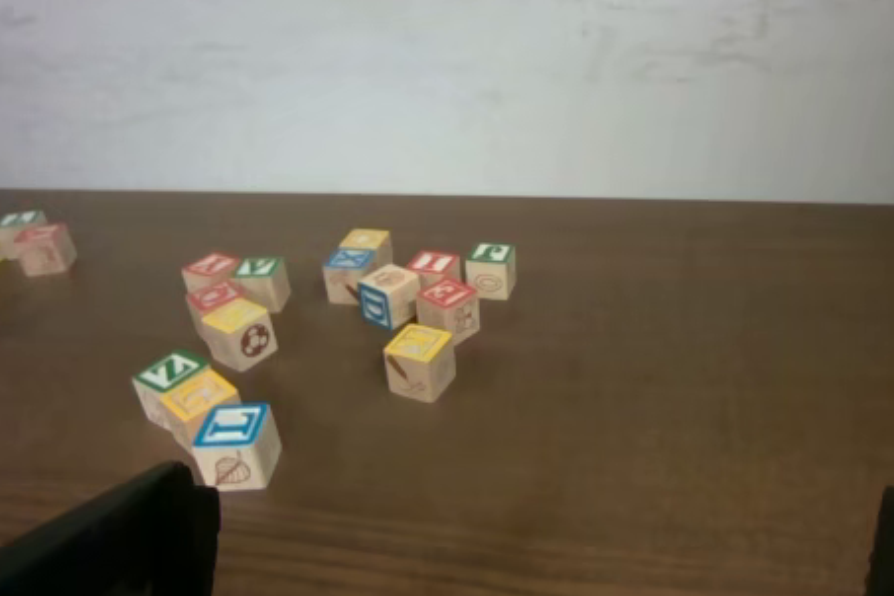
the blue-faced cube at x=235, y=448, width -> 42 millimeters
Checking: how far is the blue-faced cube at x=235, y=448 from my camera right now? -> 303 millimeters
